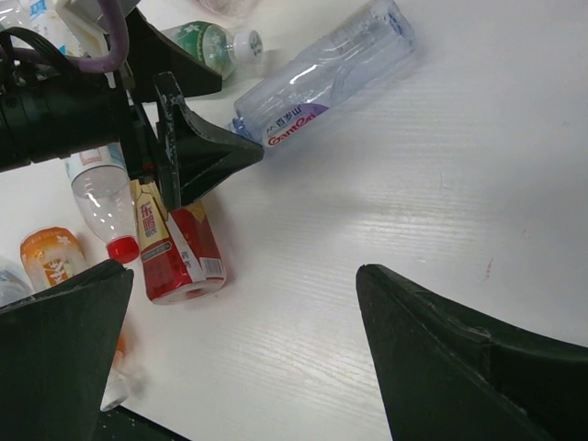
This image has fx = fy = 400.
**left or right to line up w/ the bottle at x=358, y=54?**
Right

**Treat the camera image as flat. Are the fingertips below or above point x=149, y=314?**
Above

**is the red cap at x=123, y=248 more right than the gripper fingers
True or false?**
False

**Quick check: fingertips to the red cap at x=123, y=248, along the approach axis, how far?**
16.1 centimeters

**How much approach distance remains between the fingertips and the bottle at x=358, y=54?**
23.3 centimeters

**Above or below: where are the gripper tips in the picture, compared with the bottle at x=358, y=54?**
Below

